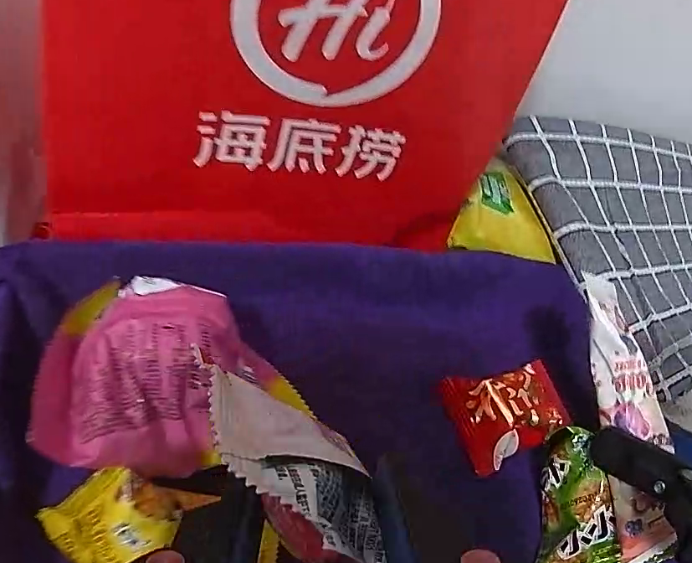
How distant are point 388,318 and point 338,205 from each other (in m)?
0.069

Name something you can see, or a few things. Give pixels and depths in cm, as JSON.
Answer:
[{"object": "red bag", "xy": [295, 28], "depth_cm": 18.0}]

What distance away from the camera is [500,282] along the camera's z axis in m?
0.307

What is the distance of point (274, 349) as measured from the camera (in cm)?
24.3

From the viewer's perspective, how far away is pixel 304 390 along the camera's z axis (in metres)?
0.232

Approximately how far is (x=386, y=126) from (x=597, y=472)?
17.7 cm

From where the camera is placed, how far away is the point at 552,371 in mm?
292

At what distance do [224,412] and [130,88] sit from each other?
0.455ft

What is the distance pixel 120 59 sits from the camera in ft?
0.543

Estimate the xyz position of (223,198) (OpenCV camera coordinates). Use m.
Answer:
(-0.056, -0.039, 0.231)

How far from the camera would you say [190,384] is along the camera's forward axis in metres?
0.163

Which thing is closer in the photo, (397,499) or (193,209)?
(397,499)

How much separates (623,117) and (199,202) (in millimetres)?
419

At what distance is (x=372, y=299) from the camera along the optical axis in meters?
0.278

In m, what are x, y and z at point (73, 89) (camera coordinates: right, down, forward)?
(-0.102, -0.076, 0.167)

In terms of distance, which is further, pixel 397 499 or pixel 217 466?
pixel 217 466

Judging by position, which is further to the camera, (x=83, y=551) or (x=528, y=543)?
(x=528, y=543)

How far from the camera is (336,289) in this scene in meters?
0.269
